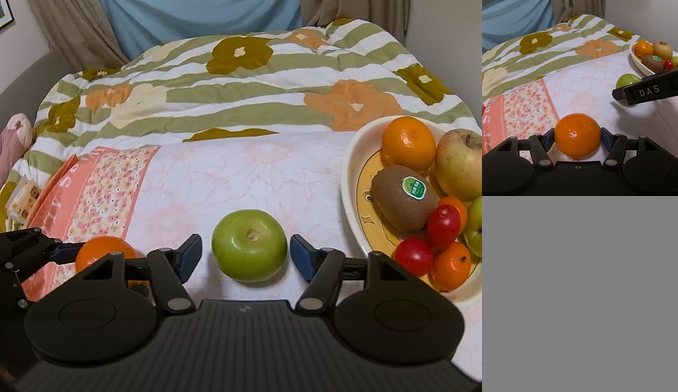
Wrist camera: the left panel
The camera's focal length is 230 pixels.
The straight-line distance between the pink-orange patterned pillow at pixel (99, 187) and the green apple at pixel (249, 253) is 23 centimeters.
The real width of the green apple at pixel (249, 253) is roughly 5 centimeters.
